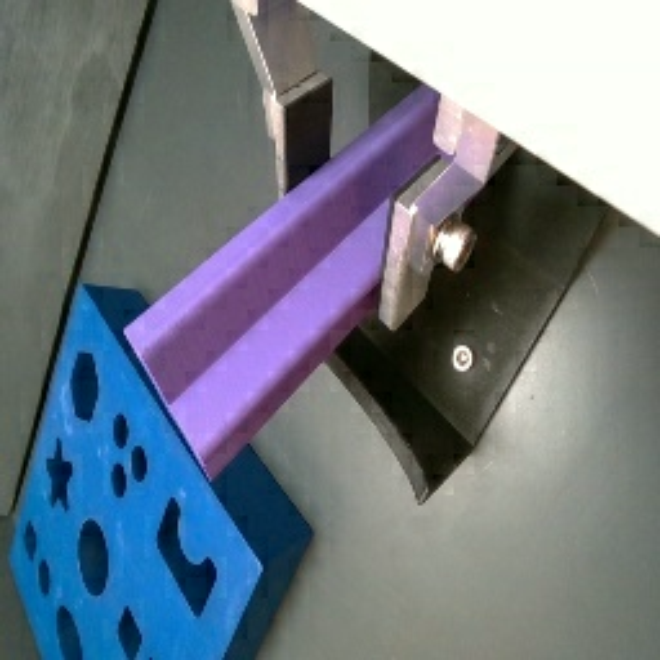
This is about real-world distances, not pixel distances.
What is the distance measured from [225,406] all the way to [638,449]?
17.0 centimetres

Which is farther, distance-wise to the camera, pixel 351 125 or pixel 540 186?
pixel 351 125

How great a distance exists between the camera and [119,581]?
282 millimetres

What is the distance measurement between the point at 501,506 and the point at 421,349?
7.0 centimetres

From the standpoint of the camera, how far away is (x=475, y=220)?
7.79 inches

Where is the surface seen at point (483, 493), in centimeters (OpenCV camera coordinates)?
(8.1, 6.1, 20.1)

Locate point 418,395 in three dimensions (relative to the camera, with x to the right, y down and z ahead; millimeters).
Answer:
(50, 24, 208)

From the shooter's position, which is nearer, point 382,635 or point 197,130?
point 382,635

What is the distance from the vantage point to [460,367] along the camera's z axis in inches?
7.74

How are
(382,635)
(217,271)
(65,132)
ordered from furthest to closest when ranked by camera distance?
(65,132)
(382,635)
(217,271)

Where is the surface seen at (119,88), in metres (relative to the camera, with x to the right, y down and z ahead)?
(-0.183, -0.166, 0.362)

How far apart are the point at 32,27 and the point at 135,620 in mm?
363

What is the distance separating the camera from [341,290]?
0.144 metres

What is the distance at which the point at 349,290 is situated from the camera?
0.144m

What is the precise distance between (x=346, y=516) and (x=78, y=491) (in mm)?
217

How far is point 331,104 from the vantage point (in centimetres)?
14.4

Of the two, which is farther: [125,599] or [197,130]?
[197,130]

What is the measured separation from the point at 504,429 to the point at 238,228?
7.91 inches

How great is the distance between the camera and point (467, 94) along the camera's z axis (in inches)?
2.98

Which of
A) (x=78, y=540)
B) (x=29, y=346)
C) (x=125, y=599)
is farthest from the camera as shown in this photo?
(x=29, y=346)

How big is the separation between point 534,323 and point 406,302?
83 millimetres

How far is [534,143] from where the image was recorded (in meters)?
0.070

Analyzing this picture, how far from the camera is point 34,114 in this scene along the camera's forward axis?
0.356 m
